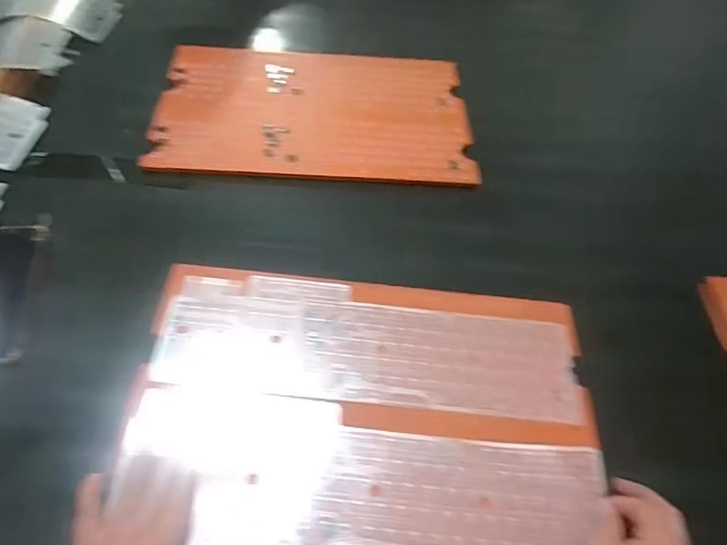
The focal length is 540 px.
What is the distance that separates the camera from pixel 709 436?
928mm

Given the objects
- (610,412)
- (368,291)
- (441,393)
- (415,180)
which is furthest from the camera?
(610,412)

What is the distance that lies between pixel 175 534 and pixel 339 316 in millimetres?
248

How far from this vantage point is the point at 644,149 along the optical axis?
1.063 meters

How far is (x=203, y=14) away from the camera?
3.281ft

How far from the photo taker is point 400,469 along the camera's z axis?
479mm

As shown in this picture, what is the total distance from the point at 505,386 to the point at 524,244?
728 millimetres

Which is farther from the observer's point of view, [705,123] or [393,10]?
[393,10]

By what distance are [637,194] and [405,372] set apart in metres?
0.759

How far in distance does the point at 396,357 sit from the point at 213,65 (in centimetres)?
55.0

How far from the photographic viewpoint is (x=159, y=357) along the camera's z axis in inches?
20.03

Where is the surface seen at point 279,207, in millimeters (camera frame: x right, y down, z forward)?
(-112, -86, 705)

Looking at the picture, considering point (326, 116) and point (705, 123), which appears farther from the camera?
point (705, 123)

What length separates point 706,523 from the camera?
906mm

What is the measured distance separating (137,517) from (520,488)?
0.316 meters

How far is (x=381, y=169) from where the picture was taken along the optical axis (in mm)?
705

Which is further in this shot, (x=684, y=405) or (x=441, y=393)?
(x=684, y=405)

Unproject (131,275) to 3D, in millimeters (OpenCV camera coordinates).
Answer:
(-264, 3, 599)

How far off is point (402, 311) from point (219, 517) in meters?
0.264

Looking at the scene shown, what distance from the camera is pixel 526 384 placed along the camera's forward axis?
1.762 ft

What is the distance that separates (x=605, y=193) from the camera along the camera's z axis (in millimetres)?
1106

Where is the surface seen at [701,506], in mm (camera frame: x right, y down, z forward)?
(548, 379, 918)

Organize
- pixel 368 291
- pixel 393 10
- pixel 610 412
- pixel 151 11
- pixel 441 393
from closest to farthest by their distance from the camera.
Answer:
1. pixel 441 393
2. pixel 368 291
3. pixel 151 11
4. pixel 610 412
5. pixel 393 10
